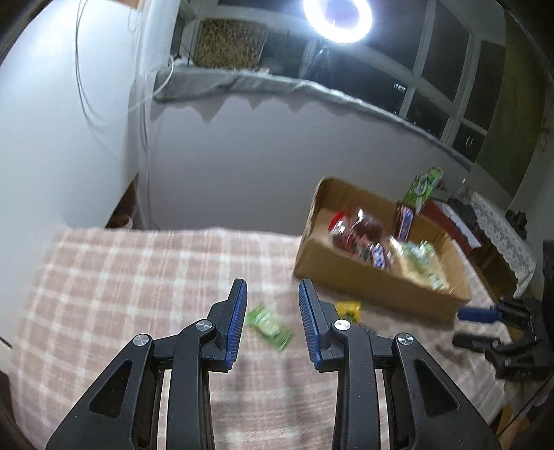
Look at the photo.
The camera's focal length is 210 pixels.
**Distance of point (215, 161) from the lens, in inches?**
24.3 inches

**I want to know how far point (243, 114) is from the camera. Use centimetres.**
53.8 centimetres

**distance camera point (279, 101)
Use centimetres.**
53.0 centimetres

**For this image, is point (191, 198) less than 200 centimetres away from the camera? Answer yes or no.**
Yes

